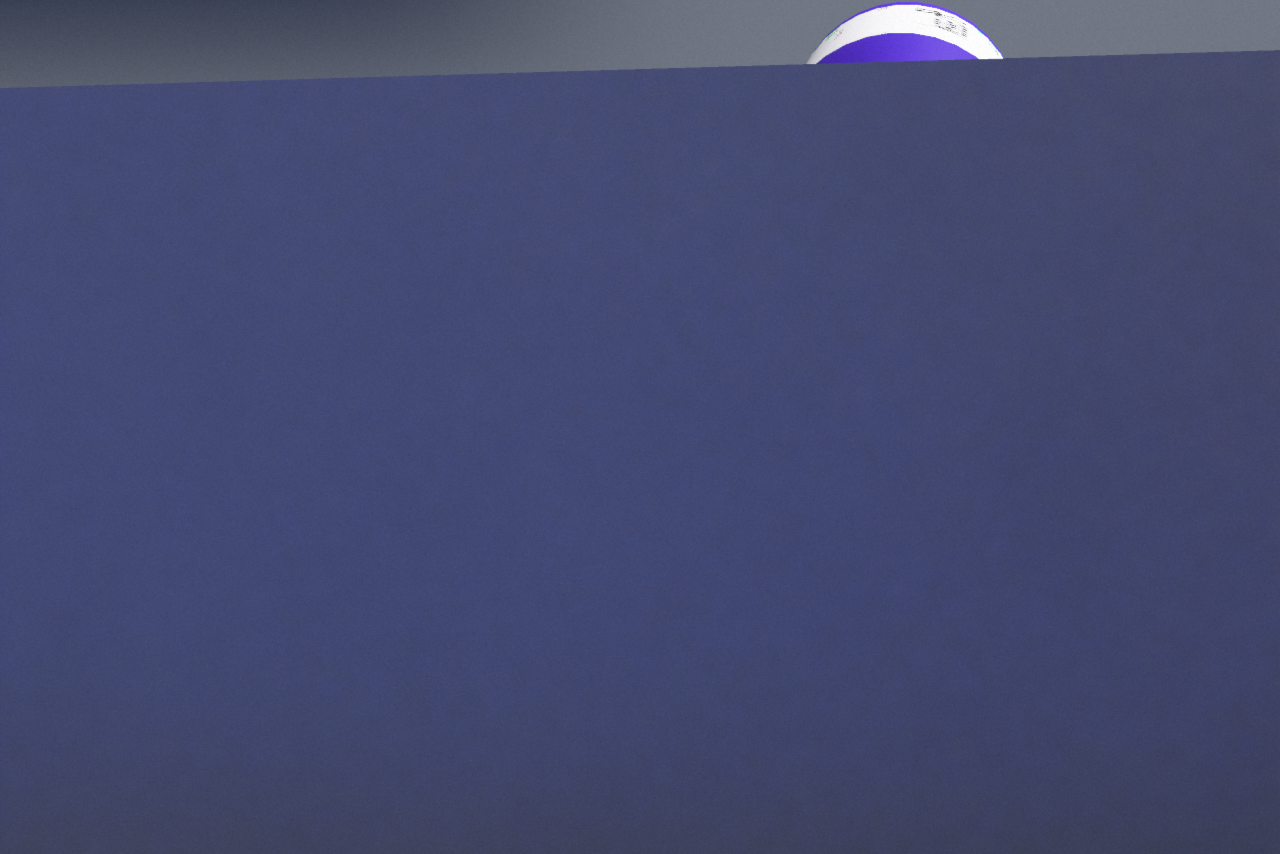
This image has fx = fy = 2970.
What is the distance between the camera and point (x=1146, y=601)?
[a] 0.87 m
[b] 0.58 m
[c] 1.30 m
[b]
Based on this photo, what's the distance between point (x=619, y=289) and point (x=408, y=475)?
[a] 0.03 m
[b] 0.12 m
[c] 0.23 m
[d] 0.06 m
[d]
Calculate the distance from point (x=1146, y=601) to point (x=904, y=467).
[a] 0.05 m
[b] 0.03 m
[a]
